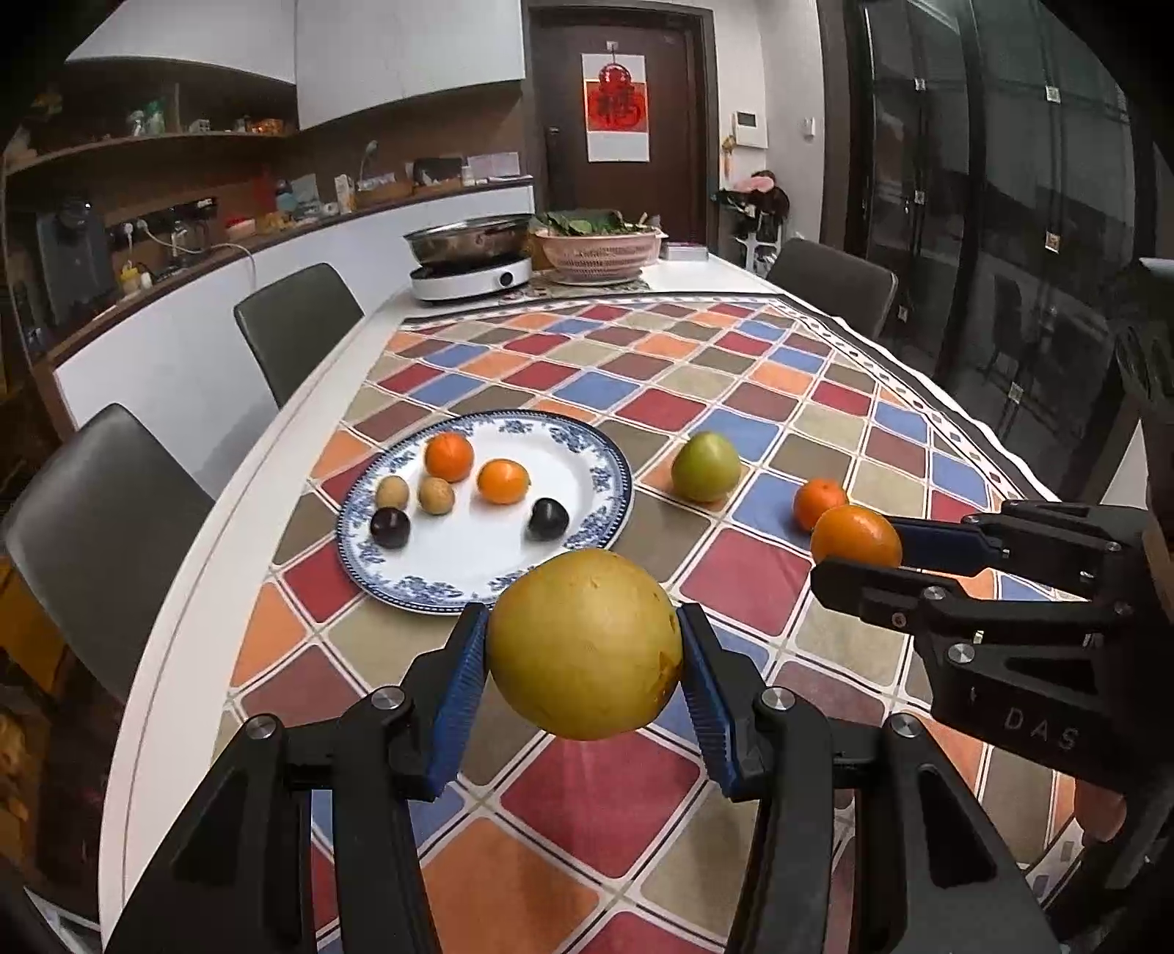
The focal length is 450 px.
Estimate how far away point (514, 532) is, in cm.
29.8
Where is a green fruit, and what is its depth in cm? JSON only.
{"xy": [585, 637], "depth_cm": 9.5}
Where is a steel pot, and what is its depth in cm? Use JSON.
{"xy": [475, 240], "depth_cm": 70.0}
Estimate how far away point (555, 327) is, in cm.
61.8
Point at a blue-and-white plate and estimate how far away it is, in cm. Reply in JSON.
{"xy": [458, 558], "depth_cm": 28.1}
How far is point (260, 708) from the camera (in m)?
0.195
